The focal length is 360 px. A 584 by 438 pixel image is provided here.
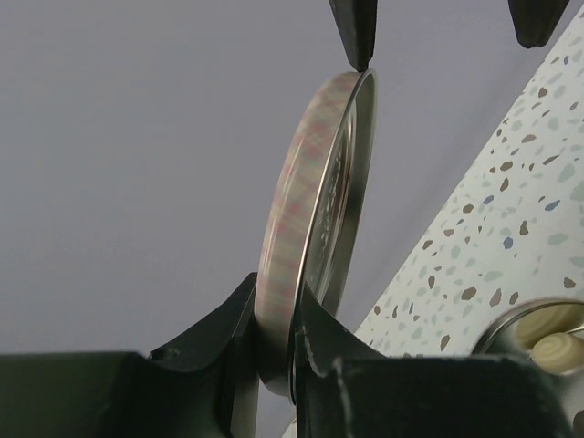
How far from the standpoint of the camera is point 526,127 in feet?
1.50

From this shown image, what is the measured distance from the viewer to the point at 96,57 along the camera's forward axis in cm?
45.4

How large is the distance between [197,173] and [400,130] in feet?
1.01

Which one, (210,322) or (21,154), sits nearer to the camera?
(210,322)

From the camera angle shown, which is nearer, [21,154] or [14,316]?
[21,154]

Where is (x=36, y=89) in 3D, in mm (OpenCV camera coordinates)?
(-339, -171, 457)

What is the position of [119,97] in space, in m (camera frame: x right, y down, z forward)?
(-0.238, -0.167, 0.472)

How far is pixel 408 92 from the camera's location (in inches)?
20.43

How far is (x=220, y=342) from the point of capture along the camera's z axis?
78mm

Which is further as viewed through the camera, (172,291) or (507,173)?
(172,291)

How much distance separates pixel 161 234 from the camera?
0.53 metres

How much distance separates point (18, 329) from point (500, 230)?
2.302ft

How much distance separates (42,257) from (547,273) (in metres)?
0.64

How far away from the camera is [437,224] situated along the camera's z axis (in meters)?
0.53

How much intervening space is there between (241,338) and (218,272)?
19.39 inches

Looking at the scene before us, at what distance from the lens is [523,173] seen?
16.62 inches

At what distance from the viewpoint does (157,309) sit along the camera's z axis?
56.5 centimetres

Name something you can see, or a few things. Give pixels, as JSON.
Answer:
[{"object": "lid", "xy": [319, 210]}]
